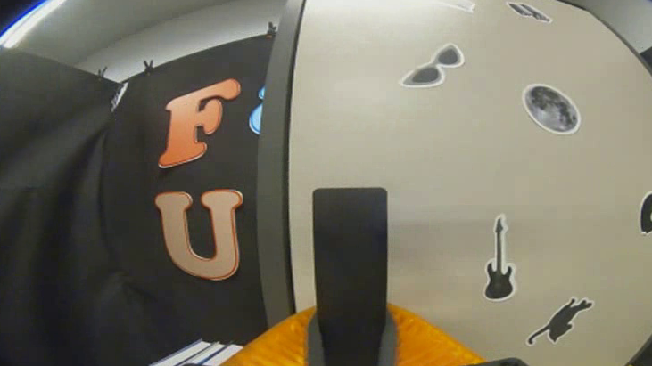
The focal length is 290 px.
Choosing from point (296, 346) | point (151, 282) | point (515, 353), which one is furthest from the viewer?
point (151, 282)

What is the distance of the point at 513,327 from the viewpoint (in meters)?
0.133

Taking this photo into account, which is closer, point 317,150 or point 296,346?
point 296,346

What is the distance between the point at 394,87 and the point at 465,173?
0.074 metres

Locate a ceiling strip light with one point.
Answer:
(31,18)

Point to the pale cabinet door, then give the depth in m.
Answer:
(486, 171), 0.152 m

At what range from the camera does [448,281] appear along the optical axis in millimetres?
146

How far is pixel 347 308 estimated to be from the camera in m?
0.112

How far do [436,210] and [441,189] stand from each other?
14 millimetres

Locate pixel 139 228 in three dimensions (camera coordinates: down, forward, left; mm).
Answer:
(133, 705, 536)

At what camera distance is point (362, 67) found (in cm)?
17.8

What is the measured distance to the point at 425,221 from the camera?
0.154 meters

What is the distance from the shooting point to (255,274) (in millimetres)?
615

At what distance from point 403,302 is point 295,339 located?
2.97 inches

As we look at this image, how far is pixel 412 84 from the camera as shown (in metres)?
0.170

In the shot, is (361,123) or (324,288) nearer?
(324,288)

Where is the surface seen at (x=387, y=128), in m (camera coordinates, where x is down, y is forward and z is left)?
(-0.037, 0.167, -0.035)

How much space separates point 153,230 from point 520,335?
2.703 feet

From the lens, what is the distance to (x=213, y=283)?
631 mm
